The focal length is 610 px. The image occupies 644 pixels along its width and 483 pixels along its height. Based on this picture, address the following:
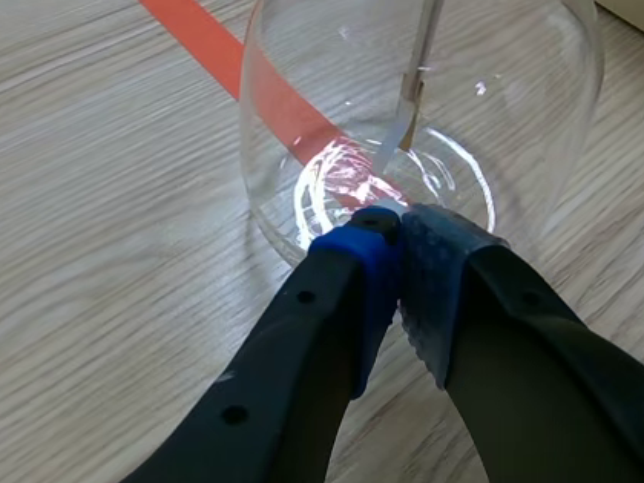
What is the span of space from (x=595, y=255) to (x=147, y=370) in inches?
5.64

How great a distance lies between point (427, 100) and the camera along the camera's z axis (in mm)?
129

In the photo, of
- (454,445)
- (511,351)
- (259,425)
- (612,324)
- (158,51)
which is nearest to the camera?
(259,425)

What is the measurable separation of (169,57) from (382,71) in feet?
0.463

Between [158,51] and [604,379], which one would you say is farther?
[158,51]

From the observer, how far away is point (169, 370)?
17.0 cm

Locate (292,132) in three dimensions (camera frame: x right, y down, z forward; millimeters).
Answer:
(-7, -26, 146)

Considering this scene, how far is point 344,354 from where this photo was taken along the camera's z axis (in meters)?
0.100

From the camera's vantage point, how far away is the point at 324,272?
10.0 cm

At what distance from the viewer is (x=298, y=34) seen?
13.1 centimetres

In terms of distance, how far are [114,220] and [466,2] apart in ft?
0.432

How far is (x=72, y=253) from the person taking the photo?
189mm

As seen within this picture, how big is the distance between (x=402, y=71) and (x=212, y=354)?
96 millimetres

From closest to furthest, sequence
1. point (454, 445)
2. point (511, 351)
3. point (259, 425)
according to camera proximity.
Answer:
point (259, 425) → point (511, 351) → point (454, 445)

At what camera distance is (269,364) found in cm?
7.8

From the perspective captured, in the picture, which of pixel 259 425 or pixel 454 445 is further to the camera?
pixel 454 445

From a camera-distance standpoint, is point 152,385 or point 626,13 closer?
point 152,385

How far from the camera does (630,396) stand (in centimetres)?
6.9

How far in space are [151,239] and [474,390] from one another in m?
0.123

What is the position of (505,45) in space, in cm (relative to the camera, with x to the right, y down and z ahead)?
(3.8, -4.1, 12.2)

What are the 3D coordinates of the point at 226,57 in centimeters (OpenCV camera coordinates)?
(-3.8, -7.4, 24.1)

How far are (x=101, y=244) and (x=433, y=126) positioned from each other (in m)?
0.113

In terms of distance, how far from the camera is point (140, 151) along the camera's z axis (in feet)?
0.696
